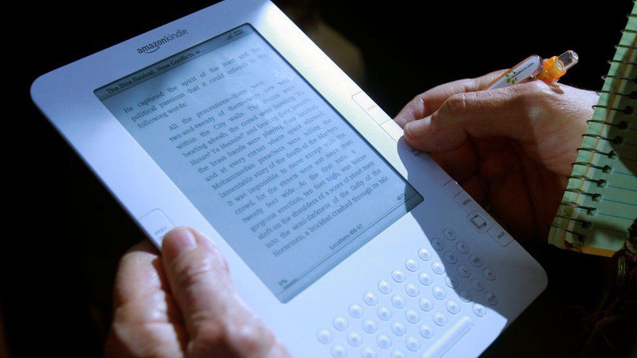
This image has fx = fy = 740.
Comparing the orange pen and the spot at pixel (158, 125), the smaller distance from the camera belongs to the spot at pixel (158, 125).
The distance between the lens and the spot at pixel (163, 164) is thirty-two centimetres.
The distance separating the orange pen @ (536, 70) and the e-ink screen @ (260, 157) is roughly fifteen centimetres.
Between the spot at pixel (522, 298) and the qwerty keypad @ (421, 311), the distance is five centimetres.
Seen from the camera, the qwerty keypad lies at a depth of thirty-two centimetres.
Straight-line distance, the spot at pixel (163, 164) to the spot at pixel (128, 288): five centimetres.
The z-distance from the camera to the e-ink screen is thirty-three centimetres.
